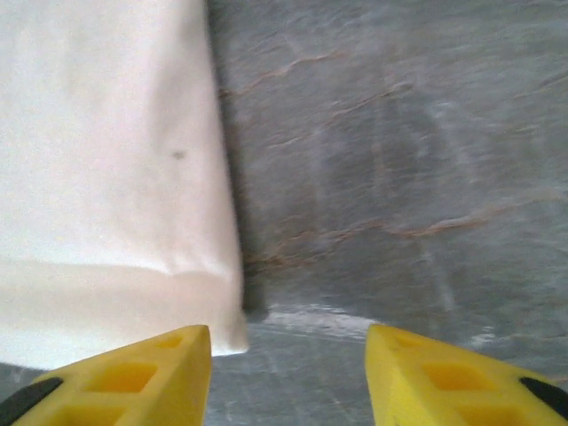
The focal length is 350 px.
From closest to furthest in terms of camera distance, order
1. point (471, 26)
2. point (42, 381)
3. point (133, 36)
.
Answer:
point (42, 381) < point (471, 26) < point (133, 36)

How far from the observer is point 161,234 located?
0.406ft

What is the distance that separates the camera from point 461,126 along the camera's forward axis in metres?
0.09

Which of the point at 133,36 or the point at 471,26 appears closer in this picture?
the point at 471,26

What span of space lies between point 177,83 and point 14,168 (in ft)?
0.26

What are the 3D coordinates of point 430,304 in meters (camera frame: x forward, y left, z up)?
(0.105, -0.043, -0.029)

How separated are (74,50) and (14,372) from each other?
0.15 m

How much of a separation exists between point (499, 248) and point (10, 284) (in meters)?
0.19

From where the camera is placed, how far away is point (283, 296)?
0.12 meters

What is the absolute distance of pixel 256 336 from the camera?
123mm

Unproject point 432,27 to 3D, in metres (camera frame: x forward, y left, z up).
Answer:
(0.090, -0.038, 0.048)

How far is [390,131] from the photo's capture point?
0.10 meters

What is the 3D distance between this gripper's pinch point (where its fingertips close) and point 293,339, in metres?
0.03

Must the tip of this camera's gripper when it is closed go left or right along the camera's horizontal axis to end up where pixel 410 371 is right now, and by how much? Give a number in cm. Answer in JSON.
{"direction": "right", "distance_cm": 2.3}

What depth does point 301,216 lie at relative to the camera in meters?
0.11

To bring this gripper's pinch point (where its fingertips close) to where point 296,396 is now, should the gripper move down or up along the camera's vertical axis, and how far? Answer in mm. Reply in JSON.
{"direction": "down", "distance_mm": 31}

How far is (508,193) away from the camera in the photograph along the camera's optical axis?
0.305ft

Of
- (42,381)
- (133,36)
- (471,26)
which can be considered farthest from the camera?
(133,36)

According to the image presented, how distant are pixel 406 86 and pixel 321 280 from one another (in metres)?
0.06

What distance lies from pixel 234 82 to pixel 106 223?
0.07 metres

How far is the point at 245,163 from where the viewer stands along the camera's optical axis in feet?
0.36

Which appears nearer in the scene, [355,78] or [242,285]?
[355,78]

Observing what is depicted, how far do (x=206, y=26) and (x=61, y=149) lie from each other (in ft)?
0.23

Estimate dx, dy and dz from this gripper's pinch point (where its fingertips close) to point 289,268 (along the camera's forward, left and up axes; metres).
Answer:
(0.021, 0.000, 0.016)

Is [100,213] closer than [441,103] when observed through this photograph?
No

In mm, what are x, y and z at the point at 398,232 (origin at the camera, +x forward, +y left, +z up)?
(103, -33, -7)

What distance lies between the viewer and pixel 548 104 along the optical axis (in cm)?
8.7
